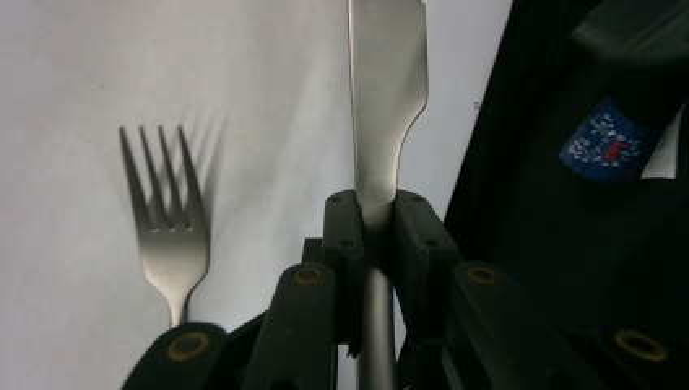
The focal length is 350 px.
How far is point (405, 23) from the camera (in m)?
0.080
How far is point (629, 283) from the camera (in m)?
0.175
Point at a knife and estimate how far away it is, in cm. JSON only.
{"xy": [389, 59], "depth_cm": 8.1}
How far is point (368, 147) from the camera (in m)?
0.085
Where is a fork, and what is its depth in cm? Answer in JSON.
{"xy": [173, 234], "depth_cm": 12.9}
